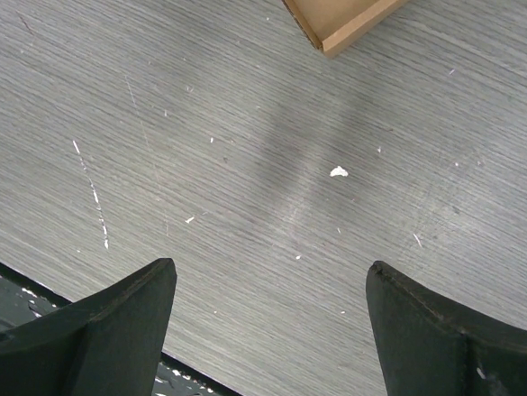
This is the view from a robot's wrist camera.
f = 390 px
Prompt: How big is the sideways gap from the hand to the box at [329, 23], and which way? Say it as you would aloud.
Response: right by three centimetres

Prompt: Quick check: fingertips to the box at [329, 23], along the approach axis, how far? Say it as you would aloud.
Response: fourteen centimetres

